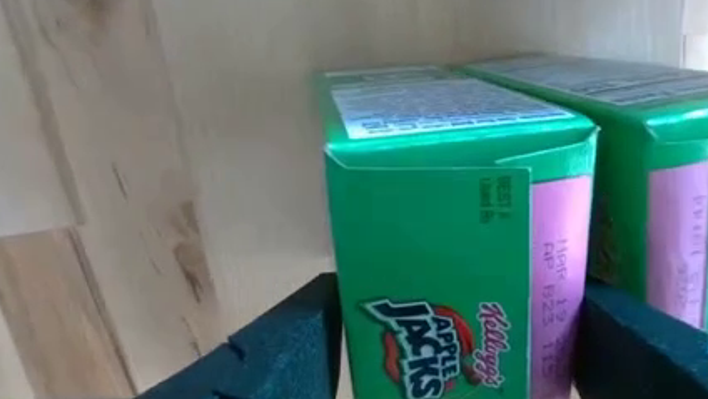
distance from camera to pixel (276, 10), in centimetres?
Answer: 18.6 centimetres.
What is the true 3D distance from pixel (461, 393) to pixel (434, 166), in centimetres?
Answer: 4.0 centimetres.
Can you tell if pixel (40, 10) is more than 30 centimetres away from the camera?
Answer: No.
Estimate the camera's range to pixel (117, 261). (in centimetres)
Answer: 24.9 centimetres.
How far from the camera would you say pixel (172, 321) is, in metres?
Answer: 0.261 metres.
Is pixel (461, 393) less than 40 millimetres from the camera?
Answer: No.
